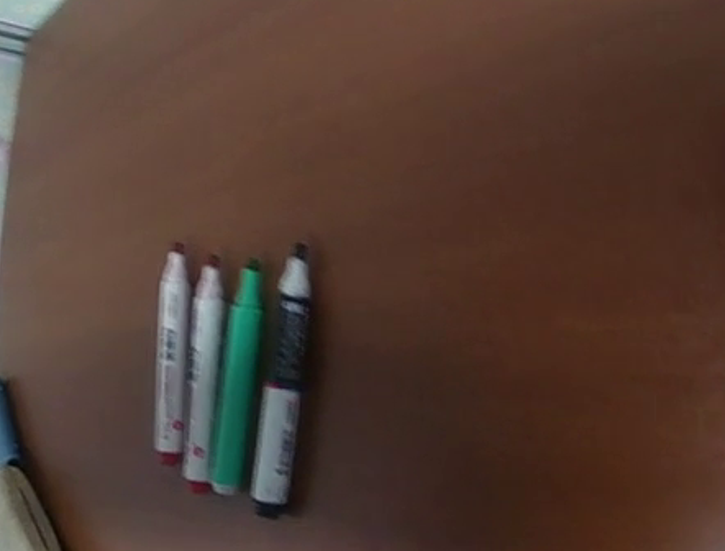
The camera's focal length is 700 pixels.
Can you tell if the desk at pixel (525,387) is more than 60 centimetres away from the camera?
No.
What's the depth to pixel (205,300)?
The camera is 37.1 centimetres from pixel (205,300).
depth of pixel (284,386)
About 32.1 centimetres from the camera.
